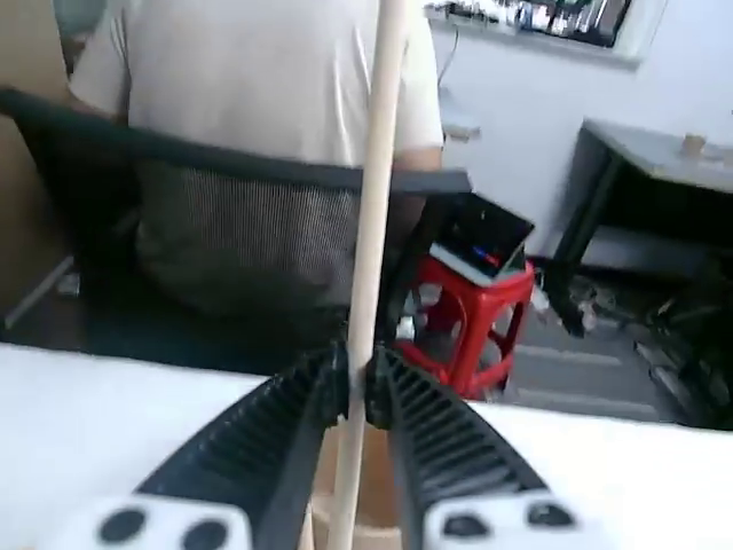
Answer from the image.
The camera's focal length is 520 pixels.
Q: Pixel x=78, y=489 to pixel x=300, y=107, how far? Use metres. Leave out the unit.
A: 0.431
Q: Camera distance of pixel x=439, y=457? Use metres. Leave out the unit.
A: 0.090
Q: Give me the range from the camera to pixel x=78, y=489. Use metres. Leave out the unit.
A: 0.357
